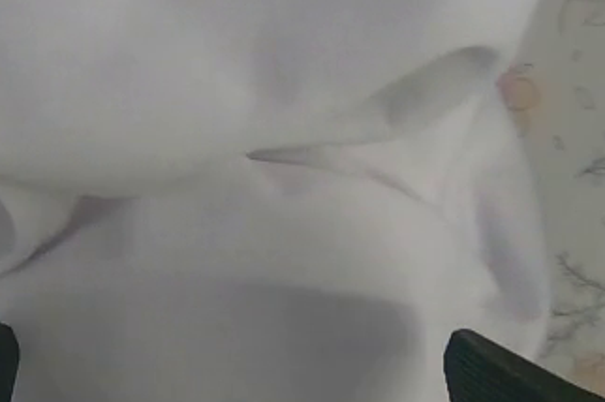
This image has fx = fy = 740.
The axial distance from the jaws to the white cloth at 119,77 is 3.5 cm.
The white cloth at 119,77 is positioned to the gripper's left.
